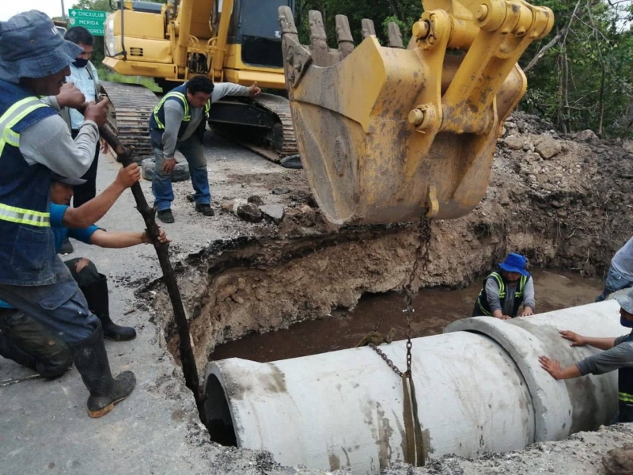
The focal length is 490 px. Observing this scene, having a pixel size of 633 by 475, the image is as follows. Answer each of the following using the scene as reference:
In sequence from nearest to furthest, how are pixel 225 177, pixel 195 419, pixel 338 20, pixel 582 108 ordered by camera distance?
1. pixel 195 419
2. pixel 338 20
3. pixel 225 177
4. pixel 582 108

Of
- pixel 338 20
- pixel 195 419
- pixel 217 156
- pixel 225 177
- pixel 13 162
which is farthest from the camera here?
pixel 217 156

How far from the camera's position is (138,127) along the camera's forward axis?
7504mm

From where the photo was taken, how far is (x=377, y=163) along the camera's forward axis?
324cm

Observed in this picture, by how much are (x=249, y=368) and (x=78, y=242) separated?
267 cm

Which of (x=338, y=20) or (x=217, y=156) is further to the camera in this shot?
(x=217, y=156)

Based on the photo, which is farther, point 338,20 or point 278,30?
point 278,30

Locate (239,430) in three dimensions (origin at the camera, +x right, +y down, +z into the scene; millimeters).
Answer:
(-401, 1002, 2566)

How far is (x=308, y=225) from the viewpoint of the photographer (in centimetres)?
555

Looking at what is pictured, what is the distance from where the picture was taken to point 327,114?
387 centimetres

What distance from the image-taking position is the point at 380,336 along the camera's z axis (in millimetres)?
3318

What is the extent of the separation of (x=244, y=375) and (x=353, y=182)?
149 cm

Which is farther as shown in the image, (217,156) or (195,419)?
(217,156)

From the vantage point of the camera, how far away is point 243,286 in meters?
5.39

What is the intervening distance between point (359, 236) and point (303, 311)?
3.72 ft

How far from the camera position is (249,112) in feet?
27.1

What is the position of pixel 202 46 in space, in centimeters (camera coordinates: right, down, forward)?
(-187, -312, 805)

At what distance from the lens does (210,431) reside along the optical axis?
3426mm

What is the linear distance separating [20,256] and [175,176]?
4.50m

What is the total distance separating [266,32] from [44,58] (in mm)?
6130

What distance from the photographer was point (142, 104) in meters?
8.02

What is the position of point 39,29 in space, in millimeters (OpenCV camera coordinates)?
(-1180, -886, 2105)

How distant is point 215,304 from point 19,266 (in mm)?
2877
